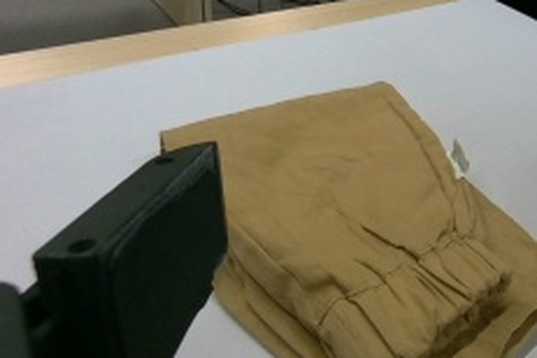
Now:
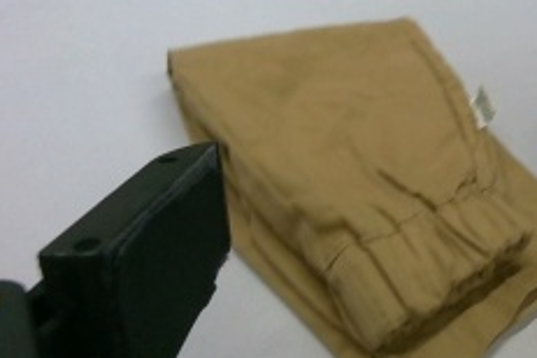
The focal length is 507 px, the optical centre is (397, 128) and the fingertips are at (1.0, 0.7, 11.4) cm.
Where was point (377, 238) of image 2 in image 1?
[364, 290]
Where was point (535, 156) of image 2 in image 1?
[513, 201]
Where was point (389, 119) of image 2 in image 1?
[371, 178]
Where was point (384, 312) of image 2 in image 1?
out of view
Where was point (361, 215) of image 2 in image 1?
[347, 270]
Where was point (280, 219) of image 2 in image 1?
[271, 281]
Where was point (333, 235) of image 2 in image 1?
[322, 292]
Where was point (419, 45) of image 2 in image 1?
[396, 105]
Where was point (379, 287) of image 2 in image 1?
[368, 337]
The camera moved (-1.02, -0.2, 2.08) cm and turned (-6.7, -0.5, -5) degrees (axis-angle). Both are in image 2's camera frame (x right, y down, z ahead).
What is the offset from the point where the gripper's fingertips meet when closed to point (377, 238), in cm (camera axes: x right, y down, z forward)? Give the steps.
Same point in image 1: (364, 290)
Lens distortion: small
With the camera's turn undone = (364, 290) rotated by (6.7, 0.5, 5) degrees = (358, 224)
Parallax in x = 358 − 377 = -19 px
Pixels from centre = 358 − 397 = -39 px
Depth = (focal length × move right − pixels from centre × move ahead) / parallax = (507 × (-1.02) − (-39) × 2.08) / (-19) = (-517.14 − (-81.12)) / (-19) = -436.02 / (-19) = 22.9 cm
Right of the camera = (x − centre x) × depth / focal length = (377 − 397) × 22.9 / 507 = -0.9 cm
Down from the camera = (y − centre y) × depth / focal length = (238 − 128) × 22.9 / 507 = 5.0 cm
From the fingertips = (right, down, depth) − fingertips = (-0.9, 5.0, 22.9) − (1.0, 0.7, 11.4) = (-1.9, 4.3, 11.5) cm
If I closed now, would that point be between the fingertips? no
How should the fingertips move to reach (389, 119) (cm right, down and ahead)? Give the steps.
Same point in image 1: (371, 178)
Lens distortion: small
With the camera's turn undone = (371, 178) rotated by (6.7, 0.5, 5) degrees = (374, 116)
Parallax in x = 374 − 389 = -15 px
Pixels from centre = 374 − 397 = -23 px
Depth = (focal length × move right − pixels from centre × move ahead) / parallax = (507 × (-1.02) − (-23) × 2.08) / (-15) = (-517.14 − (-47.84)) / (-15) = -469.3 / (-15) = 31.3 cm
Right of the camera = (x − centre x) × depth / focal length = (389 − 397) × 31.3 / 507 = -0.5 cm
Down from the camera = (y − centre y) × depth / focal length = (119 − 128) × 31.3 / 507 = -0.6 cm
From the fingertips = (right, down, depth) − fingertips = (-0.5, -0.6, 31.3) − (1.0, 0.7, 11.4) = (-1.5, -1.3, 19.9) cm
If I closed now, would that point be between the fingertips? no
